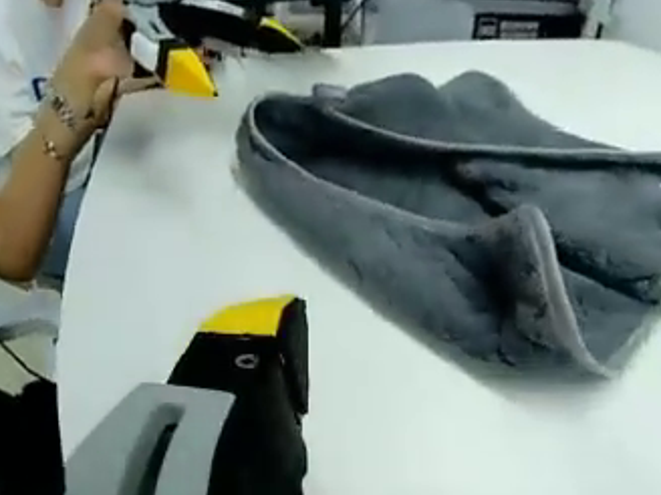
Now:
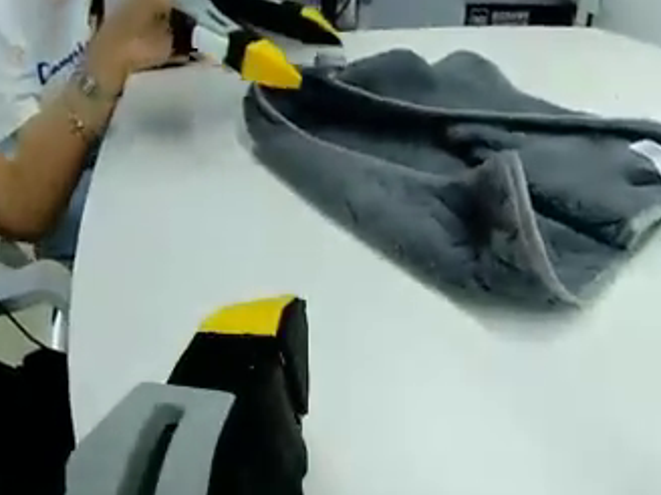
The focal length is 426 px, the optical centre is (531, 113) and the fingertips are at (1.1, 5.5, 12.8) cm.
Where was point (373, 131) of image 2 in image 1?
[376, 165]
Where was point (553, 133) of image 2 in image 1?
[575, 170]
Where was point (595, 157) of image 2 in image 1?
[622, 197]
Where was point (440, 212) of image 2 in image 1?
[455, 270]
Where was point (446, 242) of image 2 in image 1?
[463, 308]
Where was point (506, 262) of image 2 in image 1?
[533, 340]
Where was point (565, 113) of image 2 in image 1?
[586, 146]
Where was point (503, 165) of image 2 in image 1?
[527, 226]
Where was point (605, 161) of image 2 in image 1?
[633, 201]
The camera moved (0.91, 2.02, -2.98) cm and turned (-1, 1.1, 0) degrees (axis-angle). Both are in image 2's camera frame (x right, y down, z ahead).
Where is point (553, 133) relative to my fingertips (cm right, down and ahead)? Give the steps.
In image 1: (575, 170)
Lens distortion: small
Without the rotation = (575, 170) rotated by (1, -1.1, 0) degrees = (567, 162)
Shift in y = 162 − 133 = 29 px
Pixels from centre = 162 − 113 = 49 px
Depth = (focal length × move down − pixels from centre × move ahead) / shift = (426 × 2.02 − 49 × (-2.98)) / 29 = (860.52 − (-146.02)) / 29 = 1006.54 / 29 = 34.7 cm
Right of the camera = (x − centre x) × depth / focal length = (553 − 531) × 34.7 / 426 = 1.8 cm
Down from the camera = (y − centre y) × depth / focal length = (133 − 113) × 34.7 / 426 = 1.6 cm
Offset = (right, down, depth) − fingertips = (1.8, 1.6, 34.7) − (1.1, 5.5, 12.8) = (0.7, -3.9, 21.9) cm
Between the fingers? no
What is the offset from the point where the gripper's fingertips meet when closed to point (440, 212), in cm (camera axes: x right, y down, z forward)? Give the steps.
In image 1: (455, 270)
Lens distortion: too large to triangulate
Depth by eye ≈ 24.6 cm
Right of the camera ≈ -5.5 cm
Down from the camera ≈ 5.9 cm
Offset = (right, down, depth) − fingertips = (-5.5, 5.9, 24.6) − (1.1, 5.5, 12.8) = (-6.6, 0.4, 11.8) cm
Between the fingers? no
